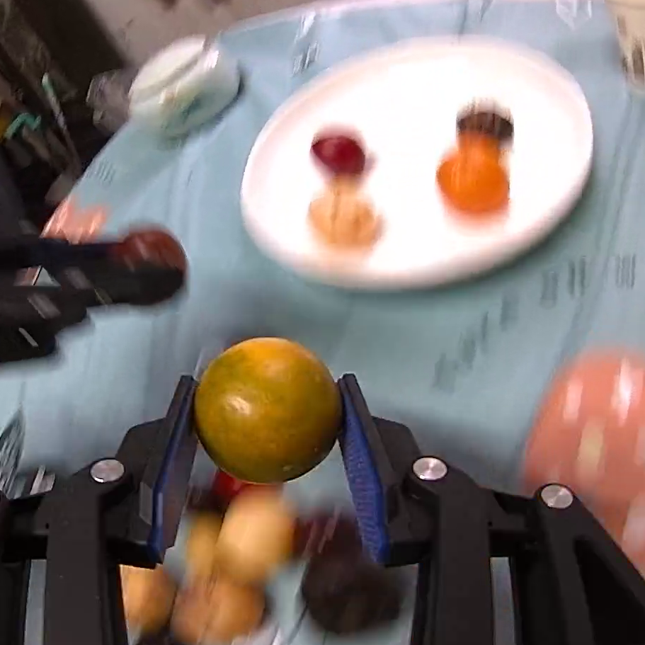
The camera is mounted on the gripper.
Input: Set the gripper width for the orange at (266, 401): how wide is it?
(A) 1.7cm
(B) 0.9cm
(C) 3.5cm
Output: (C) 3.5cm
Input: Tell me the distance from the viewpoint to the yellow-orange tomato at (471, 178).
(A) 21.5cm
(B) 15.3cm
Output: (A) 21.5cm
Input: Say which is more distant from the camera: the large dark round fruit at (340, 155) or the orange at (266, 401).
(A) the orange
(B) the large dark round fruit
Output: (B) the large dark round fruit
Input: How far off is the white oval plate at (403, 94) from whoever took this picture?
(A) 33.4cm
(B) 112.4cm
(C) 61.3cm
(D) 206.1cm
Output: (A) 33.4cm
